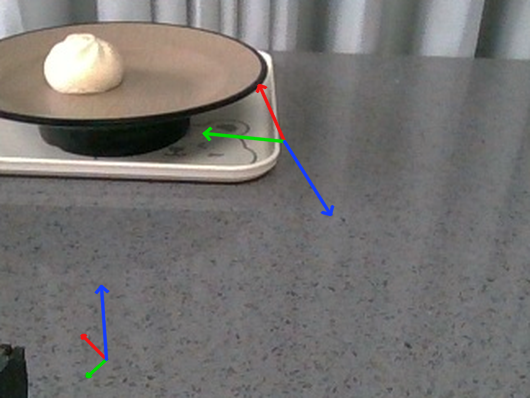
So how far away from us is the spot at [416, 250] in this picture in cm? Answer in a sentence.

The range from the camera to the spot at [416, 250] is 36.8 centimetres.

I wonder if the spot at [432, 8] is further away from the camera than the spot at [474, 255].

yep

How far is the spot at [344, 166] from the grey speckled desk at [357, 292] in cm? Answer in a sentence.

Taking depth into account, the spot at [344, 166] and the grey speckled desk at [357, 292] are 14.7 centimetres apart.

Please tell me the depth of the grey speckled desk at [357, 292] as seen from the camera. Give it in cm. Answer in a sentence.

In this image, the depth of the grey speckled desk at [357, 292] is roughly 33.0 centimetres.

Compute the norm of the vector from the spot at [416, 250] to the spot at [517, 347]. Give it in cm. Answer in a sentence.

A straight line from the spot at [416, 250] to the spot at [517, 347] would be 8.4 centimetres long.

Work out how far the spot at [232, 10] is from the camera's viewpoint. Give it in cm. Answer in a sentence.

The picture puts the spot at [232, 10] at a depth of 69.2 centimetres.

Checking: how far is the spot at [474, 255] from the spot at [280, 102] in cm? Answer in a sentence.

As the crow flies, the spot at [474, 255] to the spot at [280, 102] is 24.9 centimetres.

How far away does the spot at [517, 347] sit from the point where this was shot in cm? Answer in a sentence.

From the viewpoint of this photo, the spot at [517, 347] is 30.0 centimetres away.

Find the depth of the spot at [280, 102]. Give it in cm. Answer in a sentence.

The camera depth at the spot at [280, 102] is 56.2 centimetres.

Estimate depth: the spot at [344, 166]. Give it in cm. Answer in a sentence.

The camera depth at the spot at [344, 166] is 45.9 centimetres.

